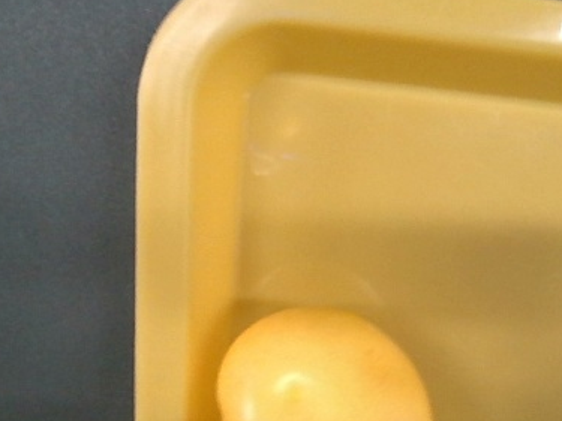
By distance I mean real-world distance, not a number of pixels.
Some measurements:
**Question:** Find the distance between pixel [38, 313] and pixel [424, 367]. Roughly is fine. Tell me briefly.
**Answer:** Close to 5 inches.

**Question:** How much is the distance from pixel [131, 280] to pixel [559, 69]? Roughly is fine. Tell me briefly.
**Answer:** ~6 inches

**Question:** What's the distance between pixel [394, 231] and pixel [525, 390]? Roughly is fine. Tell me briefly.
**Answer:** About 3 inches apart.

**Question:** What depth does the camera see pixel [131, 280] at? Roughly is fine. Answer in a sentence.
**Answer:** It's 8 inches away.

